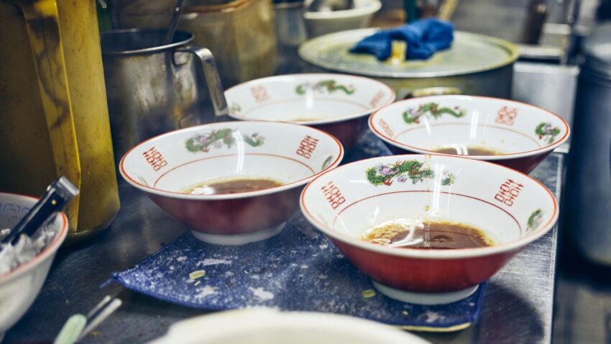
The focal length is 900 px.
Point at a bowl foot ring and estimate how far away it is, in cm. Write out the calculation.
Position in the image: (425, 295)
Endpoints: (374, 286), (474, 292)
Span in pixels = sqrt((474 - 374)**2 + (292 - 286)**2) = 100 px
Physical span ~ 8.4 cm
Distance from the camera = focal length * physical span / span in pixels = 900 * 8.4 / 100 = 75.6 cm
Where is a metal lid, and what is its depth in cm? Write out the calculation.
Position in the image: (437, 65)
Endpoints: (299, 55), (517, 57)
Span in pixels = sqrt((517 - 299)**2 + (57 - 55)**2) = 218 px
Physical span ~ 30.8 cm
Distance from the camera = focal length * physical span / span in pixels = 900 * 30.8 / 218 = 127.2 cm
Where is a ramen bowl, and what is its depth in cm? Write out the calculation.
Position in the image: (432, 202)
Endpoints: (305, 215), (555, 222)
Span in pixels = sqrt((555 - 305)**2 + (222 - 215)**2) = 250 px
Physical span ~ 23.0 cm
Distance from the camera = focal length * physical span / span in pixels = 900 * 23.0 / 250 = 82.8 cm
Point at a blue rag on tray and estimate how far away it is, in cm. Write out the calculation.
Position in the image: (287, 276)
Endpoints: (115, 273), (483, 293)
Span in pixels = sqrt((483 - 115)**2 + (293 - 273)**2) = 369 px
Physical span ~ 33.2 cm
Distance from the camera = focal length * physical span / span in pixels = 900 * 33.2 / 369 = 81.0 cm
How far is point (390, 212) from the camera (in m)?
0.863
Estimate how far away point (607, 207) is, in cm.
147.2
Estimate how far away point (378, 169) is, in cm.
87.4
